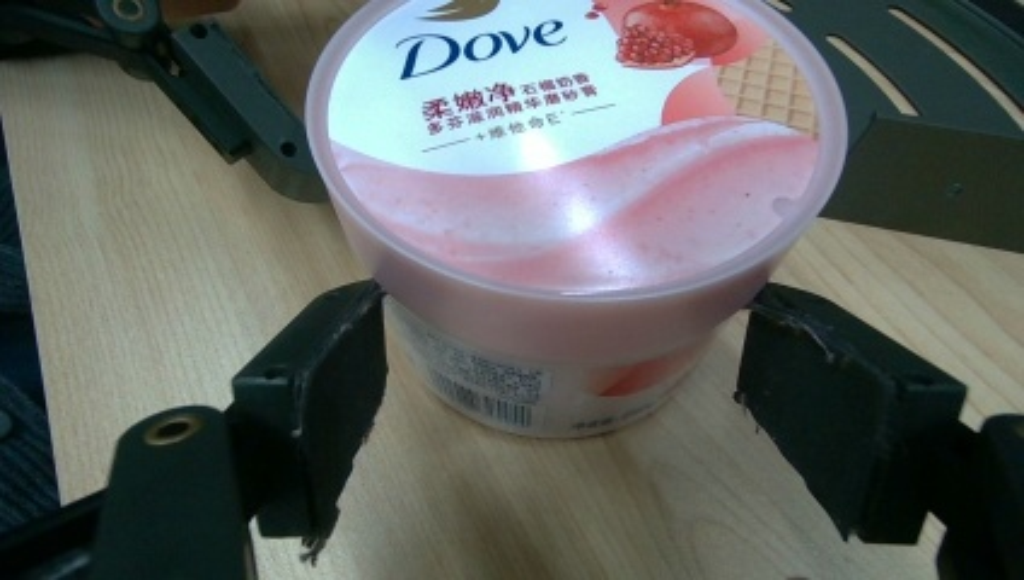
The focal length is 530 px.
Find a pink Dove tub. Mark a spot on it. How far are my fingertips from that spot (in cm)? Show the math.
Where the fingertips would meet: pixel (552, 330), depth ≈ 11.2 cm
Pink Dove tub: pixel (580, 151), depth ≈ 7.5 cm
Ahead = object depth - fingertip depth = 7.5 - 11.2 = -3.7 cm
Right of the fingertips ≈ 0.1 cm
Down from the fingertips ≈ -2.8 cm
Total distance = √(ahead² + right² + down²) = √((-3.7)² + 0.1² + (-2.8)²) = 4.6 cm
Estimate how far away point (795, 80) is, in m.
0.08
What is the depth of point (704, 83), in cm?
8.1
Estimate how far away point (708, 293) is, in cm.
6.7
